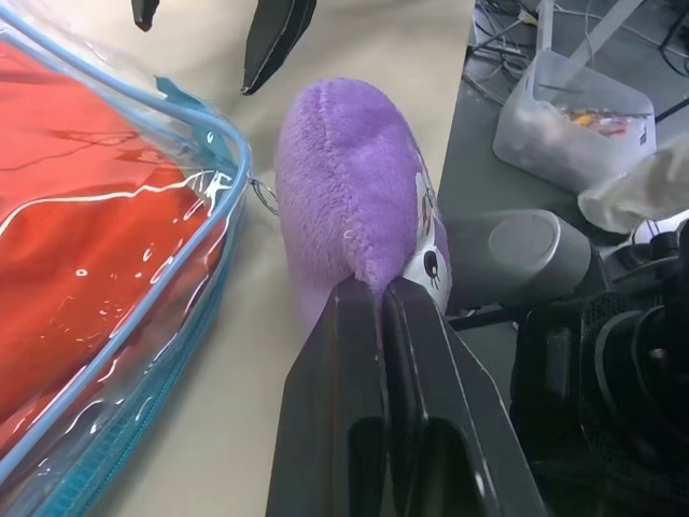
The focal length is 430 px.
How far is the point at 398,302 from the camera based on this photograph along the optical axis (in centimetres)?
7.8

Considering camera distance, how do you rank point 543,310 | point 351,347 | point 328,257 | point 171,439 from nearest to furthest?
point 351,347 < point 328,257 < point 171,439 < point 543,310

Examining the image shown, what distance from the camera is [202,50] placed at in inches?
9.92

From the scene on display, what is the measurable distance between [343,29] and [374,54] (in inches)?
1.15

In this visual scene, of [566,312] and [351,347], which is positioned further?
[566,312]

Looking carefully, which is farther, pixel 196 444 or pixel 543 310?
pixel 543 310

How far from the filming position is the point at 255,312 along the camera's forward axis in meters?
0.184

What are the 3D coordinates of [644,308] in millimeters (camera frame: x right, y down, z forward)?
(192, 31, 268)

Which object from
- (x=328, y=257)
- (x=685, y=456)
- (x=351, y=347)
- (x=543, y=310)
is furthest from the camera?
(x=543, y=310)

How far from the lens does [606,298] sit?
0.285m

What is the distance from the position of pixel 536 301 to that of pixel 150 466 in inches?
11.99

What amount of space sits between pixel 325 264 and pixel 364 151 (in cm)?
3.1

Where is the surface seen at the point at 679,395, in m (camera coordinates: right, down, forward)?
(0.174, 0.071, 0.216)

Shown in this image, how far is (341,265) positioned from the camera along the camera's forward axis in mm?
97

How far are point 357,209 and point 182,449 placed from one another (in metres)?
0.120

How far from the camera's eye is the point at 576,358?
0.266m

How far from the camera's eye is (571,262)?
33.9cm

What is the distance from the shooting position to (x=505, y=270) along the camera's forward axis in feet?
1.128

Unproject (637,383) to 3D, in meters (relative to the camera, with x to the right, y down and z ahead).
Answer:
(0.162, 0.069, 0.230)

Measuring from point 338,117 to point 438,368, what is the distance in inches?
2.71

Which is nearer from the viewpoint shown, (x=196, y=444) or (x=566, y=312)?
(x=196, y=444)

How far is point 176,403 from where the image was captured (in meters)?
0.161

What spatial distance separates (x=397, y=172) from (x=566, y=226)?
29.5cm
